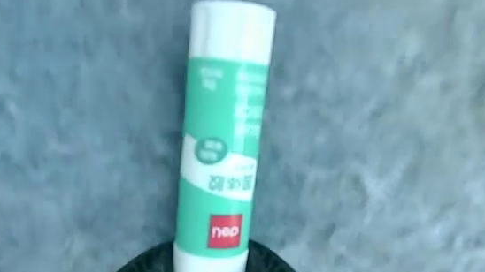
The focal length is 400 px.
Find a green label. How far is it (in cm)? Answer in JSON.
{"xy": [226, 91], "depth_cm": 9.6}
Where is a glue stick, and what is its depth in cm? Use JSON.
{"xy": [232, 34], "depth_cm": 9.0}
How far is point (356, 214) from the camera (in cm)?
11.8
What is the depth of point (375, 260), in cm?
12.2
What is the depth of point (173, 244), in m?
0.120
